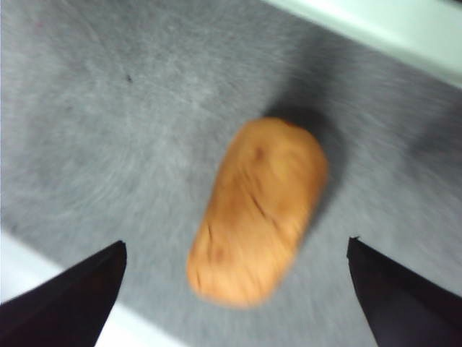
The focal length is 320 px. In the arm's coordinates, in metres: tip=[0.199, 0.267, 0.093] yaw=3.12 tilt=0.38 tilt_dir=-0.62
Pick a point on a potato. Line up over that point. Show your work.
Potato: pixel (271, 178)
Going straight down, the gripper lands at: (249, 237)
Gap right in the picture ≈ 0.007 m
Gap up in the picture ≈ 0.025 m
Picture right, in the arm's axes = (cos(yaw), sin(yaw)) = (cos(3.12), sin(3.12)) = (-1.000, 0.022)
Picture up, in the arm's axes = (-sin(yaw), cos(yaw)) = (-0.022, -1.000)
Move = gap right × picture right + gap up × picture up = 0.007 × (-1.000, 0.022) + 0.025 × (-0.022, -1.000) = (-0.008, -0.025) m
New position = tip + move = (0.199, 0.267) + (-0.008, -0.025) = (0.191, 0.242) m
Length of the move = √((-0.008)² + (-0.025)²) = 0.026 m
Lined up before the move (within 0.02 m)? 0.026 ≥ 0.02, so no
